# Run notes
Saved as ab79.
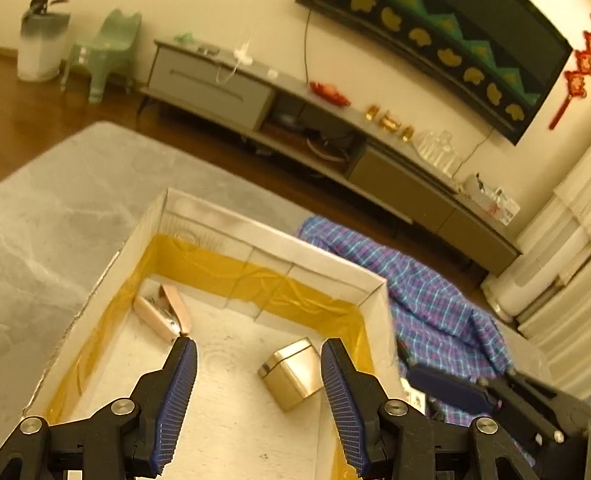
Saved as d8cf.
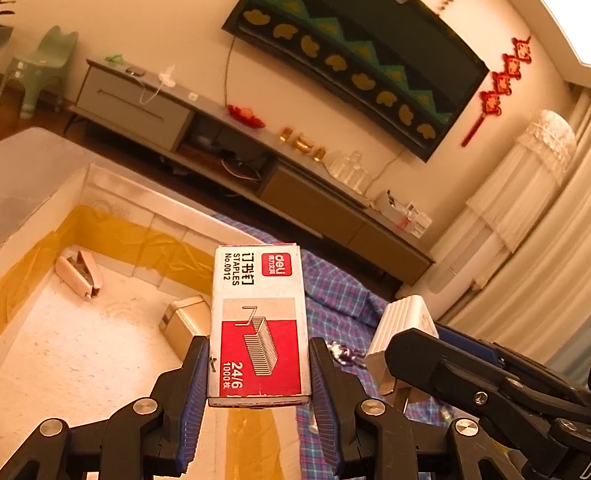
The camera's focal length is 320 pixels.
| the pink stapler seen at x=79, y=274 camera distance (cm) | 28 |
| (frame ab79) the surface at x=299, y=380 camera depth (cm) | 26 |
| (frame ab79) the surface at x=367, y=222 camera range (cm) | 168 |
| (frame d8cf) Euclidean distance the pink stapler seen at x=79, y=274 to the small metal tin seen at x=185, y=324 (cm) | 13 |
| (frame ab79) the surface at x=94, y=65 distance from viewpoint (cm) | 127 |
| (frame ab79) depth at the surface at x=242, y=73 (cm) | 128 |
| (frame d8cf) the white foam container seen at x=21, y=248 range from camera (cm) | 17 |
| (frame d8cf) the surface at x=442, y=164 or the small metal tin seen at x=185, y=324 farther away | surface at x=442, y=164 |
